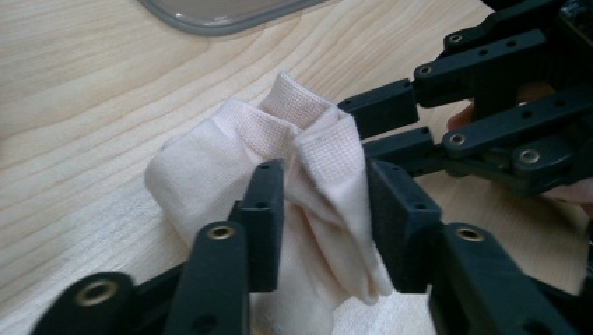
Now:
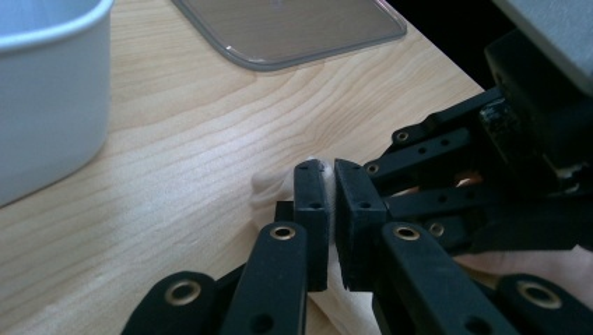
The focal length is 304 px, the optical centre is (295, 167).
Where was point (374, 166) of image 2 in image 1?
moved
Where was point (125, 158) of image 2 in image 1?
[25, 168]
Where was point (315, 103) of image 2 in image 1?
[288, 67]
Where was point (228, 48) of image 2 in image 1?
[174, 14]
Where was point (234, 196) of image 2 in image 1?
hidden
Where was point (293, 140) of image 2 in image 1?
hidden
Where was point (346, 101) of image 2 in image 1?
[330, 59]
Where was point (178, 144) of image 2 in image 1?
[101, 141]
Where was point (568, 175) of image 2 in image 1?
out of view
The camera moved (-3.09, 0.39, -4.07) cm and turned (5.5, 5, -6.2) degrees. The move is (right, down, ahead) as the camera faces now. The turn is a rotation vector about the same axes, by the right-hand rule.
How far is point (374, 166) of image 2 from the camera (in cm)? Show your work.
In image 1: it moved, so can't triangulate
Estimated depth ≈ 14.2 cm
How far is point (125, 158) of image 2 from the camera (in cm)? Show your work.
In image 1: (25, 168)
Lens distortion: small
With the camera's turn undone = (25, 168) rotated by (-5.5, -5, 6.2) degrees = (-27, 165)
Parallax in x = -27 - 125 = -152 px
Pixels from centre = -27 - 295 = -322 px
Depth = (focal length × move right - pixels from centre × move ahead) / parallax = (304 × (-3.09) - (-322) × (-4.07)) / (-152) = (-939.36 - 1310.54) / (-152) = -2249.9 / (-152) = 14.8 cm
